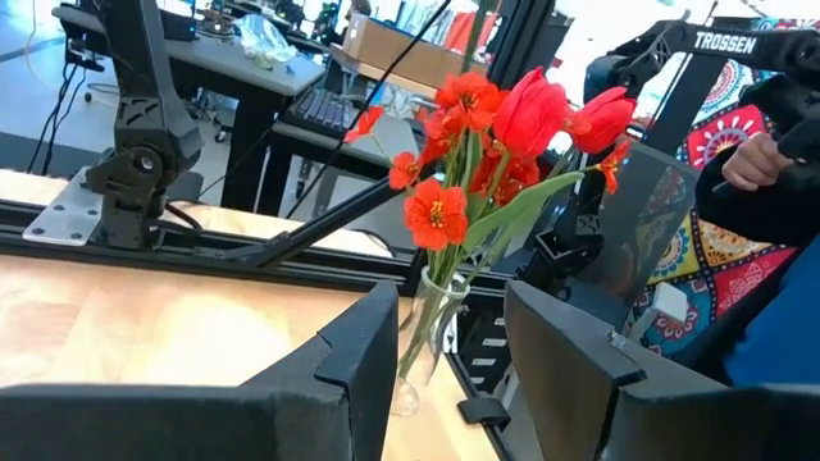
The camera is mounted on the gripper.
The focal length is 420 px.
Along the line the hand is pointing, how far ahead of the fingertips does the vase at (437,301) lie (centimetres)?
21.1 centimetres

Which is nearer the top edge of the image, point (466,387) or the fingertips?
the fingertips

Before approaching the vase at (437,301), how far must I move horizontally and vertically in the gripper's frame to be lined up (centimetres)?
right: 0.9 centimetres, down: 11.5 centimetres

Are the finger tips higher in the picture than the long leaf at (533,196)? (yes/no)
no

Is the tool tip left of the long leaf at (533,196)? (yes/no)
yes

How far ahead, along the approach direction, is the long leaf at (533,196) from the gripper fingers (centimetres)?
17.2 centimetres

